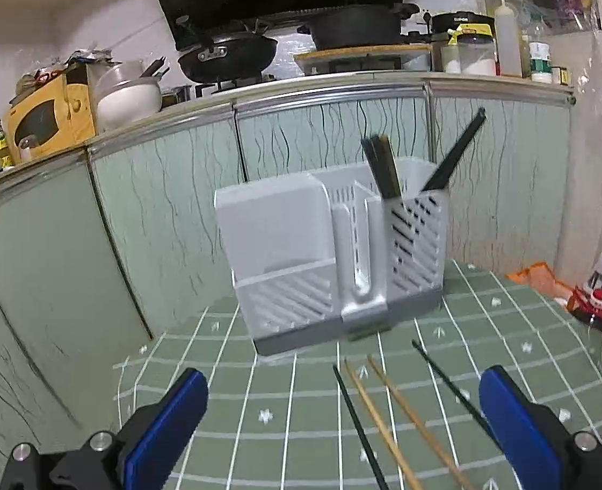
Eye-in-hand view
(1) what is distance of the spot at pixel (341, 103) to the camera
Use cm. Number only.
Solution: 70.4
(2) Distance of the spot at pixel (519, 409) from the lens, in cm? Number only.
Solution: 6.9
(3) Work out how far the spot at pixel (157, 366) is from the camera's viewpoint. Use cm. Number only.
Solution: 36.6
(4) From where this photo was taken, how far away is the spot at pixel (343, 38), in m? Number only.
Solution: 0.838
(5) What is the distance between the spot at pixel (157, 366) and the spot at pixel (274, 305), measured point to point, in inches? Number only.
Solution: 7.2
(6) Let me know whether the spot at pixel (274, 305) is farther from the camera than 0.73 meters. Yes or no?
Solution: no
